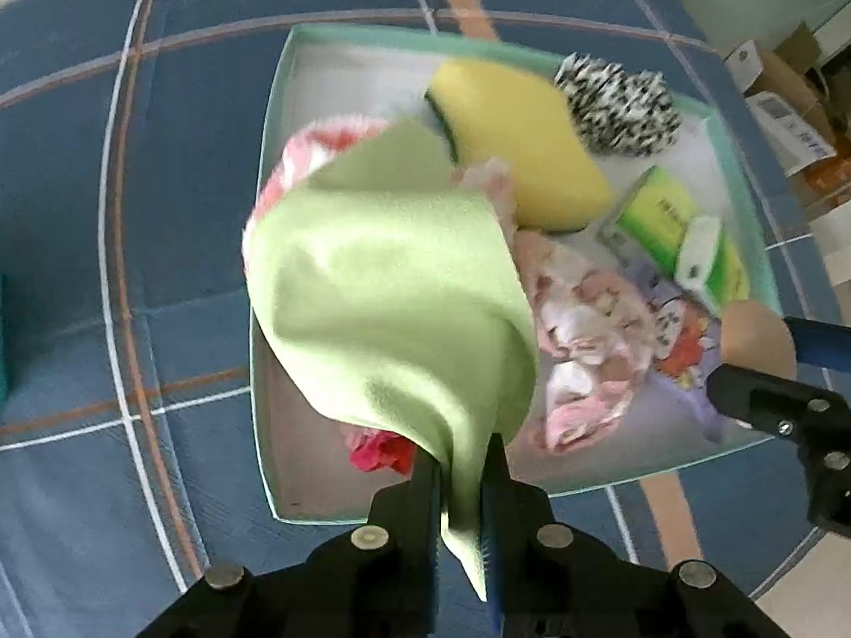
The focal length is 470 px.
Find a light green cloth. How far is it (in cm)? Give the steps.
Pixel: (389, 302)
Edge pixels: (350, 423), (520, 286)
Size in pixels = √((520 − 350)² + (423 − 286)²) = 218 px
Actual size ≈ 5.6 cm
Distance from the camera = focal length × actual size ÷ size in pixels = 470 × 5.6 ÷ 218 = 12.1 cm
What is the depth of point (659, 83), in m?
0.226
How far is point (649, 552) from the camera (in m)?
0.210
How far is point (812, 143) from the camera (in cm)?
52.4
